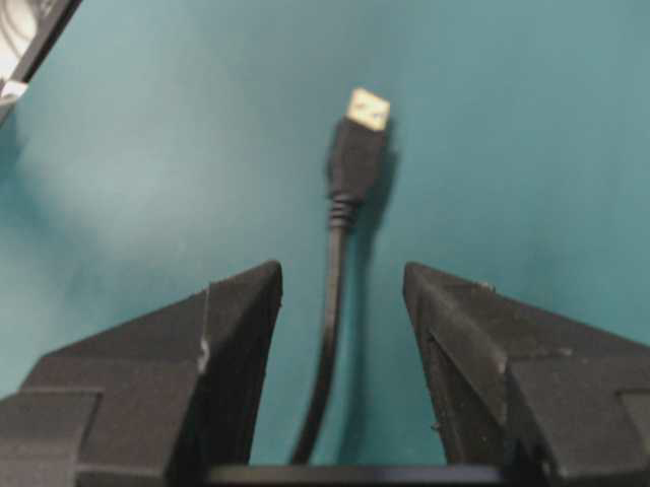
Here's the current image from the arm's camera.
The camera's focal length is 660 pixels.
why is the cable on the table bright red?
it isn't red, the cable is black.
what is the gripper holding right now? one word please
nothing
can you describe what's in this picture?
a black cable with a usb-style connector lies on a teal surface, with two dark gripper fingers open on either side of it.
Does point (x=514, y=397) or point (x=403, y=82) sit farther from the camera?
point (x=403, y=82)
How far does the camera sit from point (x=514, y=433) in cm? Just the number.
8.8
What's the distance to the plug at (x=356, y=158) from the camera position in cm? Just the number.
19.5
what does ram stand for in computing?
random access memory
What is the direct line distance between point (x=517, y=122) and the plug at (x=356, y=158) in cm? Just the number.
5.6
